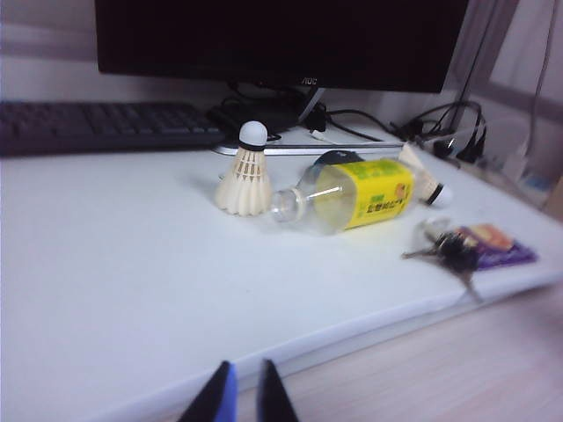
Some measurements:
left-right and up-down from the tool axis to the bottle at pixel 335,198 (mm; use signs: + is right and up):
[49, -86]
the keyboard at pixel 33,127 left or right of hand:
left
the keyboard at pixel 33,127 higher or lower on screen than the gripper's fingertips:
higher
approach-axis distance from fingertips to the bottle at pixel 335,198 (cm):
26
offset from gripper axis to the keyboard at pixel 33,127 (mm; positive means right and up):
[-259, -46]
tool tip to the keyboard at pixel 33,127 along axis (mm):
340
